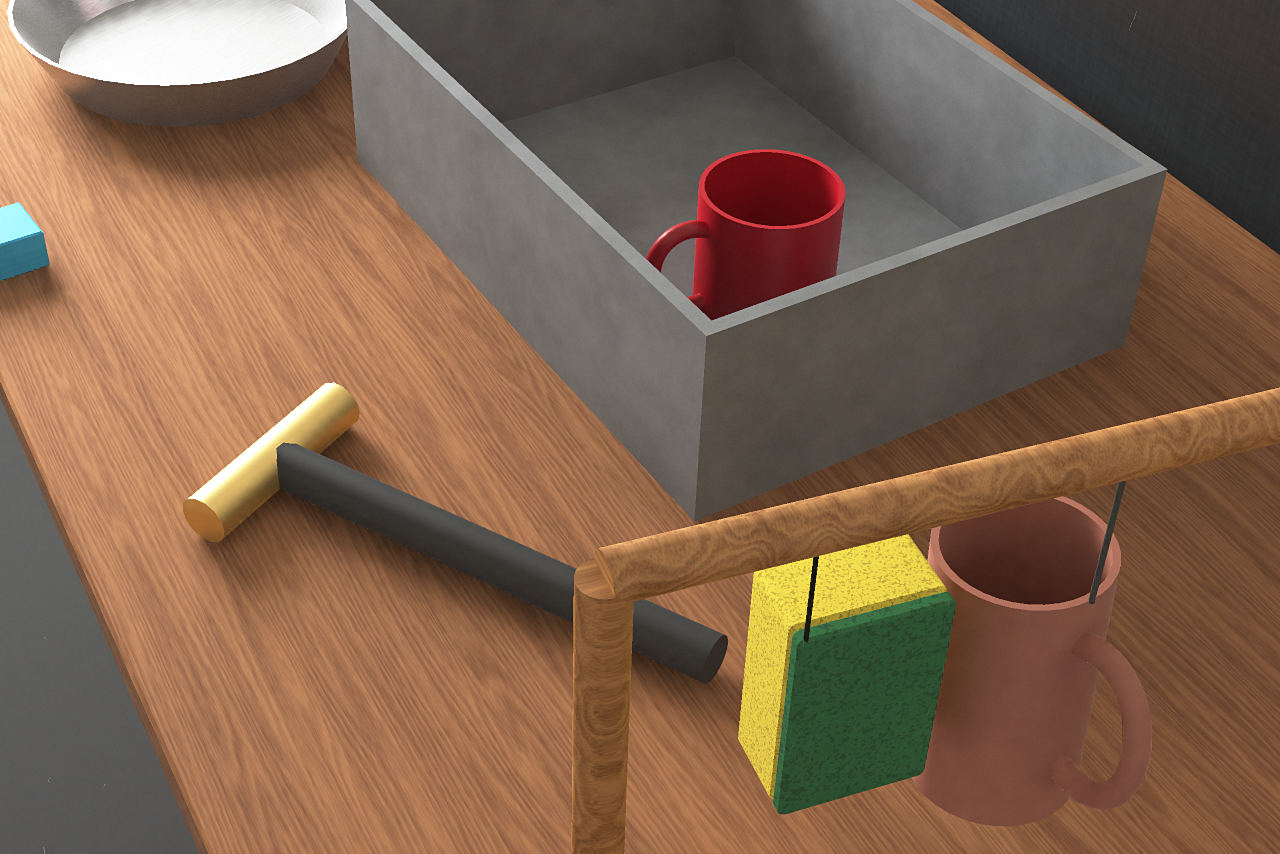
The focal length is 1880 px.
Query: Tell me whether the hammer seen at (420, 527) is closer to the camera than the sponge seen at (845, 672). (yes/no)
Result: no
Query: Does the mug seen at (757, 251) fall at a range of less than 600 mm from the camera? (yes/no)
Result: no
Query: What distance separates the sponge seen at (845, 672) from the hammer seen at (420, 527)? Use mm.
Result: It comes to 353 mm.
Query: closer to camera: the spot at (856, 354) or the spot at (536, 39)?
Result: The spot at (856, 354).
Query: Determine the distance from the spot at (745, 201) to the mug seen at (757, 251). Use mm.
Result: They're about 78 mm apart.
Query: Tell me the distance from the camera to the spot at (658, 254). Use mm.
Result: 1034 mm.
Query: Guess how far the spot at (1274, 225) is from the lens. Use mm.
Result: Depth: 1261 mm.
